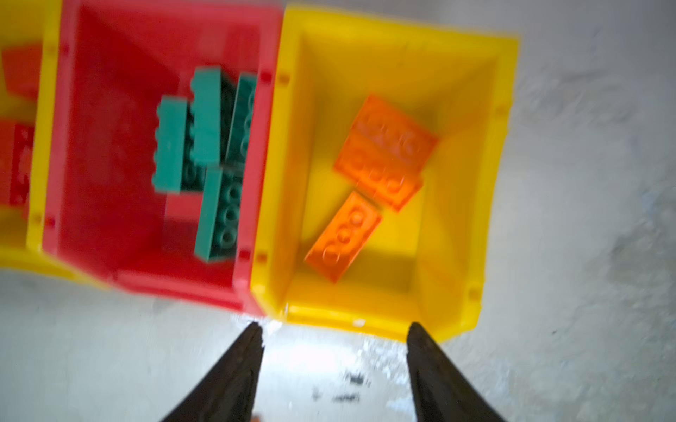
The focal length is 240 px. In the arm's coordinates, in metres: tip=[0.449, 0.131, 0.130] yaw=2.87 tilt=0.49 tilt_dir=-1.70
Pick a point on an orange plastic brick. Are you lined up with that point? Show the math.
Orange plastic brick: at (336, 248)
Where the gripper would land: (340, 278)
Error right in the picture ≈ -0.002 m
Error up in the picture ≈ 0.022 m
Picture right, in the arm's axes = (cos(yaw), sin(yaw)) = (cos(2.87), sin(2.87)) = (-0.963, 0.268)
Picture up, in the arm's axes = (-sin(yaw), cos(yaw)) = (-0.268, -0.963)
Move = error right · picture right + error up · picture up = -0.002 · (-0.963, 0.268) + 0.022 · (-0.268, -0.963) = (-0.004, -0.022) m
Target = tip + move = (0.449, 0.131) + (-0.004, -0.022) = (0.445, 0.109) m
Distance to move = √((-0.004)² + (-0.022)²) = 0.022 m
Lined up (within 0.02 m)? 0.022 ≥ 0.02, so no
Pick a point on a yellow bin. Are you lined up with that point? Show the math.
Yellow bin: at (442, 72)
Where the gripper would land: (340, 278)
Error right in the picture ≈ 0.062 m
Error up in the picture ≈ 0.125 m
Picture right, in the arm's axes = (cos(yaw), sin(yaw)) = (cos(2.87), sin(2.87)) = (-0.963, 0.268)
Picture up, in the arm's axes = (-sin(yaw), cos(yaw)) = (-0.268, -0.963)
Move = error right · picture right + error up · picture up = 0.062 · (-0.963, 0.268) + 0.125 · (-0.268, -0.963) = (-0.093, -0.104) m
Target = tip + move = (0.449, 0.131) + (-0.093, -0.104) = (0.356, 0.027) m
Distance to move = √((-0.093)² + (-0.104)²) = 0.140 m
Lined up (within 0.02 m)? 0.140 ≥ 0.02, so no
